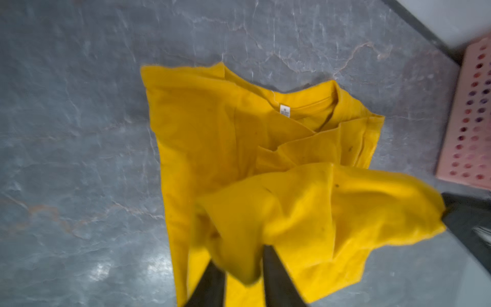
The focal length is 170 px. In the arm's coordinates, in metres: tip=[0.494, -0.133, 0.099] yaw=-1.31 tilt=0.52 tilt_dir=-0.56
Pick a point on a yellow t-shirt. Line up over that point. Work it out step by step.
Yellow t-shirt: at (231, 146)
Spot straight below the gripper: (244, 251)
Gap right in the picture ~ 0.016 m, after correcting for the viewing angle (in raw pixels, the point is left of the landing spot)
Gap up in the picture ~ 0.049 m
Picture right, in the arm's axes = (cos(yaw), sin(yaw)) = (cos(-1.31), sin(-1.31)) = (0.258, -0.966)
Picture up, in the arm's axes = (-sin(yaw), cos(yaw)) = (0.966, 0.258)
Move = gap right * picture right + gap up * picture up = 0.016 * (0.258, -0.966) + 0.049 * (0.966, 0.258) = (0.051, -0.003) m
New position = tip + move = (0.494, -0.133) + (0.051, -0.003) = (0.545, -0.136) m
Length of the move = sqrt(0.051**2 + (-0.003)**2) = 0.051 m
Already lined up (within 0.02 m)? 0.051 >= 0.02, so no
